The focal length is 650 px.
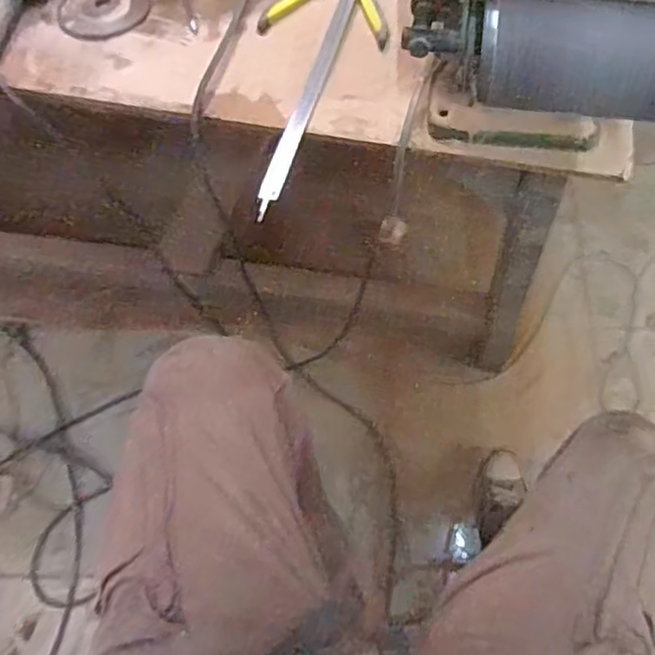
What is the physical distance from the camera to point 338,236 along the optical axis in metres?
1.192

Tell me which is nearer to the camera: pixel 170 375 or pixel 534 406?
pixel 170 375

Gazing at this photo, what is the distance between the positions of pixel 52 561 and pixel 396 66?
37.35 inches

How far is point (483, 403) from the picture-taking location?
3.969 ft

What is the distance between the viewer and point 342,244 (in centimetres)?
119.9

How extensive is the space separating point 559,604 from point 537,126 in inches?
16.32

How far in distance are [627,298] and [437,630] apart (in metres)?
0.857

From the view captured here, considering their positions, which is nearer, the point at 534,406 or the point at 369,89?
the point at 369,89

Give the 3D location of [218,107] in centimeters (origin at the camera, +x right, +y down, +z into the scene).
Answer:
(-9.9, -20.7, 61.1)

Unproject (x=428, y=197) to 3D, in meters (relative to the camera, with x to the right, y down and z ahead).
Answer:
(0.195, -0.253, 1.217)

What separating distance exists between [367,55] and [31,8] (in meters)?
0.340

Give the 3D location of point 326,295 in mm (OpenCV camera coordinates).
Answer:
(5, -66, 1214)

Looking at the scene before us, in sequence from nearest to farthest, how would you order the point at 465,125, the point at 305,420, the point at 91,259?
the point at 465,125 < the point at 305,420 < the point at 91,259

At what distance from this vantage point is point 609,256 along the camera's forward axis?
1.244 meters

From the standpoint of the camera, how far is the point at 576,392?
1.189 meters

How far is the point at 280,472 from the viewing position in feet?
2.240

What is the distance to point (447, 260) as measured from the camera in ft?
4.071

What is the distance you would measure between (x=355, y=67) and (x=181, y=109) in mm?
168

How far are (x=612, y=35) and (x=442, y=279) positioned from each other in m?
0.980

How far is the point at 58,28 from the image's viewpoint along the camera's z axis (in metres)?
0.670

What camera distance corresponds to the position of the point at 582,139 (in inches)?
20.92

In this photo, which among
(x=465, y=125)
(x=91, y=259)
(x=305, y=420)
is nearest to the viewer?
(x=465, y=125)

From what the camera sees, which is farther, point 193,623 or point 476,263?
point 476,263
